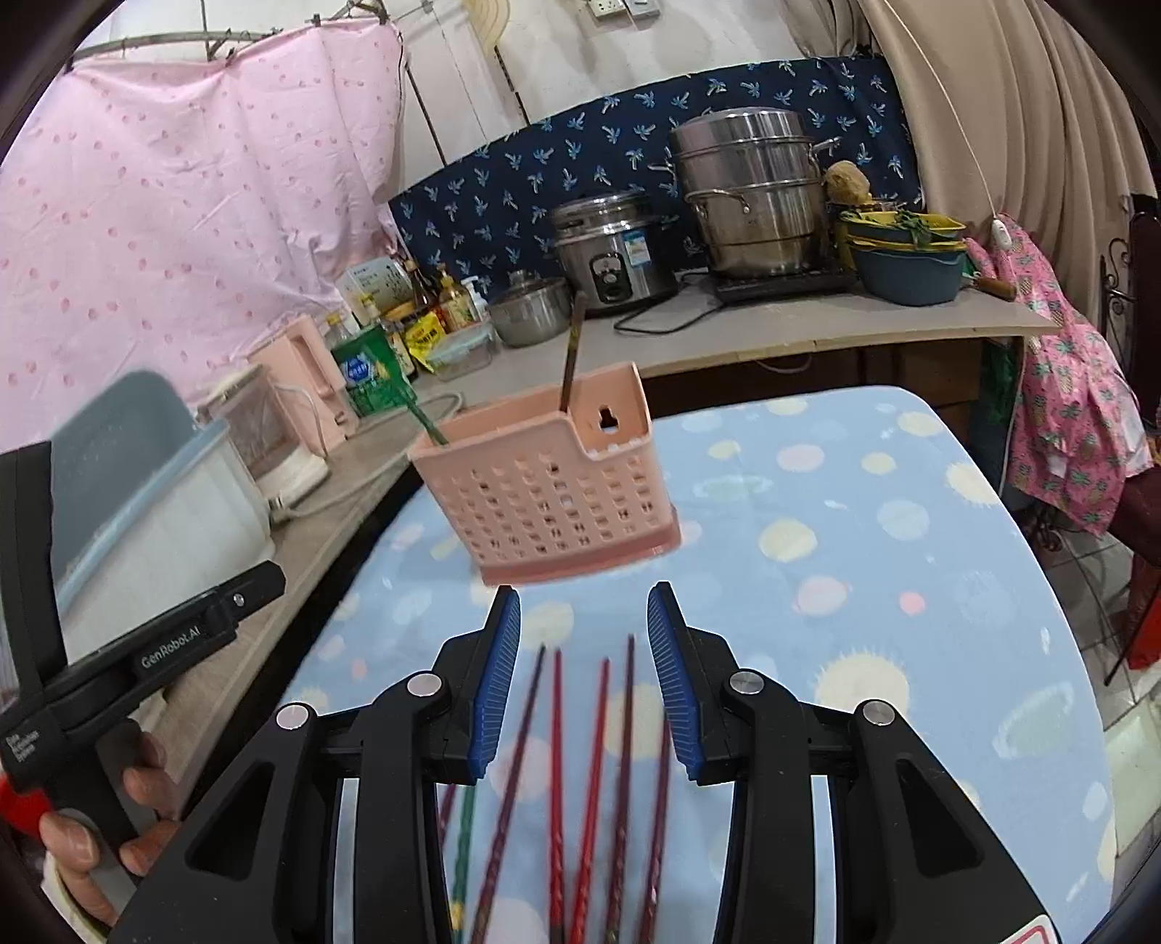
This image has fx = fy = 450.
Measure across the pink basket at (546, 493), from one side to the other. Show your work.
Physical size ≈ 15.8 cm
Edge pixels: (518, 396), (569, 575)
Apparent size = √((569 - 518)² + (575 - 396)²) = 186 px
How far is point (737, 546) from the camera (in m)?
0.346
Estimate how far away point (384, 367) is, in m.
0.791
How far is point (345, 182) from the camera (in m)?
0.852
